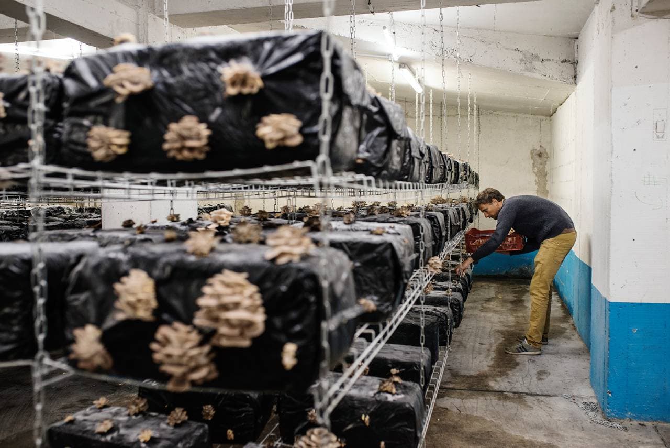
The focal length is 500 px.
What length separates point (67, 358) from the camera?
1.60 metres

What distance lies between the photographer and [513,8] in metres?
5.46

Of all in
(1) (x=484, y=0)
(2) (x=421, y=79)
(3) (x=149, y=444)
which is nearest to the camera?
(3) (x=149, y=444)

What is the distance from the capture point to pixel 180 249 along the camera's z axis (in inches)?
61.6

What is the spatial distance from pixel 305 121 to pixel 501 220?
4.27 m

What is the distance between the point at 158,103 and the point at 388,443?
206cm

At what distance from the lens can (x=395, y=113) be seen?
229 centimetres

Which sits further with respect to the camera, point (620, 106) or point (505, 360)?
point (505, 360)

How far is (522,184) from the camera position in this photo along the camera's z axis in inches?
421

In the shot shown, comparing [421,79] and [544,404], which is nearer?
[544,404]

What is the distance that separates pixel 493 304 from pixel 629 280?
4.21 metres

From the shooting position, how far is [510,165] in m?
10.8

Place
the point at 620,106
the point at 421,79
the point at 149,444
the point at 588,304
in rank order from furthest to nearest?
the point at 421,79
the point at 588,304
the point at 620,106
the point at 149,444

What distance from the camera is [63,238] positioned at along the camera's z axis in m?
2.45

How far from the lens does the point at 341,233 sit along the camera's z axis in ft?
7.50

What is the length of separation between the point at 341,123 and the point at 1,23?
557 centimetres

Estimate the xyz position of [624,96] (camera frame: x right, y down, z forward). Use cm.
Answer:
(209, -92, 363)

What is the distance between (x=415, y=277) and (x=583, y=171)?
3843 mm

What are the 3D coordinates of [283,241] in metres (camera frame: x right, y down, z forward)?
(-0.15, 0.05, 1.46)

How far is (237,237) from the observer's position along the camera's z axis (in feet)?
5.61

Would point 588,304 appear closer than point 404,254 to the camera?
No

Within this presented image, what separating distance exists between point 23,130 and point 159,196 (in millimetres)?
2629

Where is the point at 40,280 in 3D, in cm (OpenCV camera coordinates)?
(-91, 17, 155)
